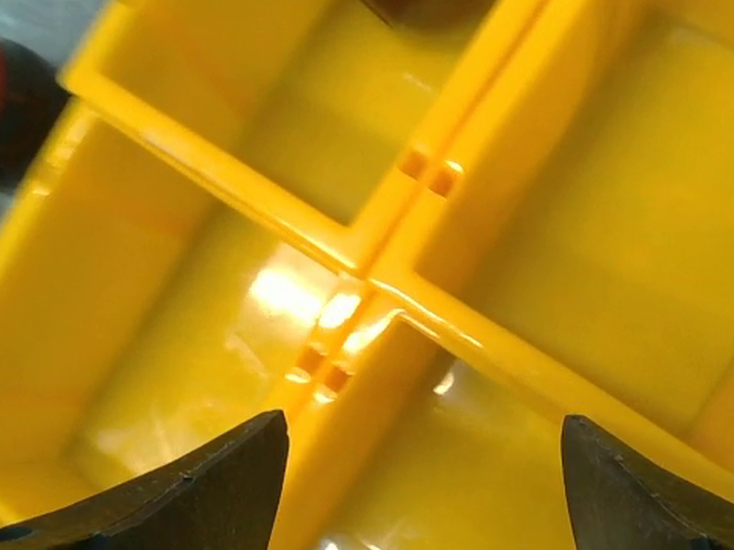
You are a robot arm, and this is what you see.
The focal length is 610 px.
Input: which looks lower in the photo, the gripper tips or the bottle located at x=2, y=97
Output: the gripper tips
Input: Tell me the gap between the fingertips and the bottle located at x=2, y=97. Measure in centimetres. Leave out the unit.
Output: 23.3
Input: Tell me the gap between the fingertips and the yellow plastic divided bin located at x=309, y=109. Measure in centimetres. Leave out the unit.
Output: 17.0
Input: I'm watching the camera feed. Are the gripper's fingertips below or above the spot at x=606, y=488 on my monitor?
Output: above
